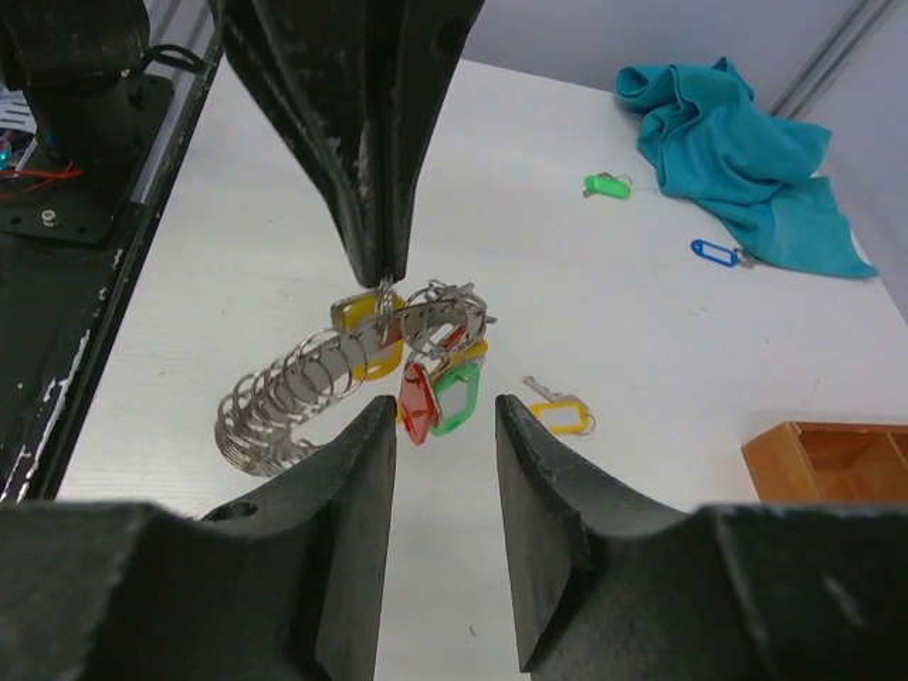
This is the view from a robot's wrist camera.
Question: From the tips of the fingers, how far forward along the approach axis is the red tag at (417,397)? A rough figure will do.
Answer: 1 in

Question: Which way is the yellow-tagged key at (351,311), left or right of the gripper jaws?
Answer: Left

Question: Going 2 in along the direction the fingers point: short of the yellow-tagged key at (351,311) still?
Answer: No

